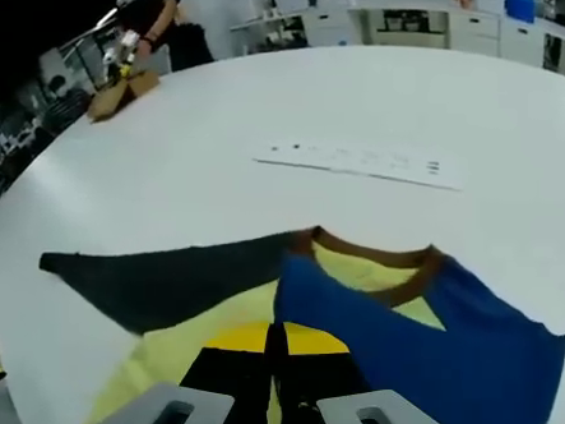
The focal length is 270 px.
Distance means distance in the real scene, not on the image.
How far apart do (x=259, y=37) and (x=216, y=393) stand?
307.7cm

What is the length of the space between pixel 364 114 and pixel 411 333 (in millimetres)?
357

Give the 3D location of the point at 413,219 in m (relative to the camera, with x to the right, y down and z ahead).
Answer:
(0.139, 0.009, 0.264)

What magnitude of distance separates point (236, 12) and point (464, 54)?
2.38m

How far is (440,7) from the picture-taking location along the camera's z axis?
1348 millimetres

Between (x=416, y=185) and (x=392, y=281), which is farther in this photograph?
(x=416, y=185)

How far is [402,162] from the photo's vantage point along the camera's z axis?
322mm

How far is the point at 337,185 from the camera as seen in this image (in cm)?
32.5

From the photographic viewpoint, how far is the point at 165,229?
1.137 feet

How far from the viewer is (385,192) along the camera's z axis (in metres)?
0.30

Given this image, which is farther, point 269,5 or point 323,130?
point 269,5

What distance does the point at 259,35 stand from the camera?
245.1cm

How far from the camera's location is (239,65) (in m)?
0.83

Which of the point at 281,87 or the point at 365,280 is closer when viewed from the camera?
the point at 365,280

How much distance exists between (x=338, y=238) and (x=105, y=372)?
0.29m

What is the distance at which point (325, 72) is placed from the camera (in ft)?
1.94

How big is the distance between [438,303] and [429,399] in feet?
0.28

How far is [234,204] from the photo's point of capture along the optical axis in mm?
347

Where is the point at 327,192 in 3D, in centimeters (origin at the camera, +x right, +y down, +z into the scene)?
(5.4, -2.3, 32.2)

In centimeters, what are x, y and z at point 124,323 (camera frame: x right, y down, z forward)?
(-17.6, 12.9, 25.0)

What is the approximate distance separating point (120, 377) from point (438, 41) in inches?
170.15

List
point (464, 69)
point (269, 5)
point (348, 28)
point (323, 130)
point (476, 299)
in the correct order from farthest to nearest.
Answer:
point (269, 5) > point (348, 28) > point (464, 69) > point (323, 130) > point (476, 299)

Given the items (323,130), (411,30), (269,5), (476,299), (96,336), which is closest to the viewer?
(476,299)
